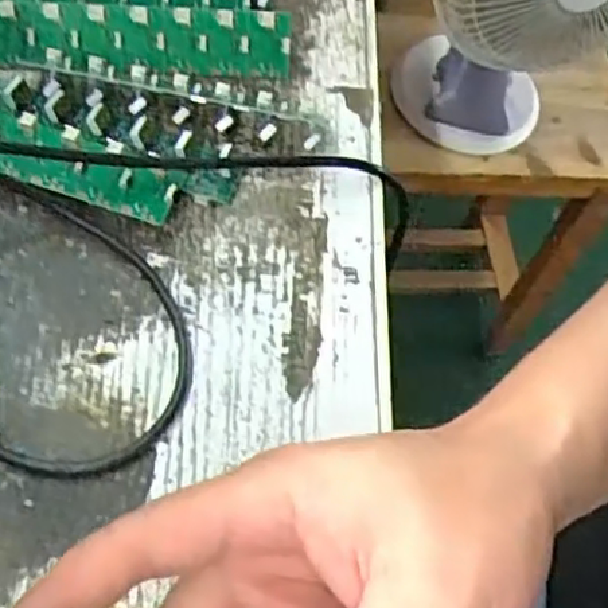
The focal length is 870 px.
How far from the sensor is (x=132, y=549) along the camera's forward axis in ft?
0.73

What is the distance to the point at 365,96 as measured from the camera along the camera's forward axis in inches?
16.59

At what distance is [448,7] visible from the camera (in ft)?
2.22

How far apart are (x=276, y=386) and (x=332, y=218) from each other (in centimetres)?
8.6

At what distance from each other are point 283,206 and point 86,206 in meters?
0.09

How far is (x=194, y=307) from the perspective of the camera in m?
0.35

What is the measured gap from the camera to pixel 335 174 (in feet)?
1.27

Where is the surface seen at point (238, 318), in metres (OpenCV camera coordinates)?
(-0.026, 0.006, 0.351)

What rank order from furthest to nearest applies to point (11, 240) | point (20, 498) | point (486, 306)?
1. point (486, 306)
2. point (11, 240)
3. point (20, 498)

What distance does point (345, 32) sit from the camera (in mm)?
444

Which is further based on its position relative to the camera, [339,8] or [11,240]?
[339,8]

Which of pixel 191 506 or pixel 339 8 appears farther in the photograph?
pixel 339 8

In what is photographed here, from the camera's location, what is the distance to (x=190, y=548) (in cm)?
22.6

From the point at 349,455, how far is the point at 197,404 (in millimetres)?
105

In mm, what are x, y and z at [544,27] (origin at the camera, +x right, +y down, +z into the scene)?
(188, -217, 688)

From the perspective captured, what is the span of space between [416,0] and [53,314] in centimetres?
87.6

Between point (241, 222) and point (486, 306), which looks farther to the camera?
point (486, 306)

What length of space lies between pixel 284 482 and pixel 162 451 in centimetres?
9.6

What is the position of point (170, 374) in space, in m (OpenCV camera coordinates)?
(-0.051, 0.027, 0.334)

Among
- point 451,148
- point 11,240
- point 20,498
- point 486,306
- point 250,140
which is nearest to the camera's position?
point 20,498

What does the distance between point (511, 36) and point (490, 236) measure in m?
0.47

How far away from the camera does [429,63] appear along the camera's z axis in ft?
2.91

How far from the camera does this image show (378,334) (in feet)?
1.17
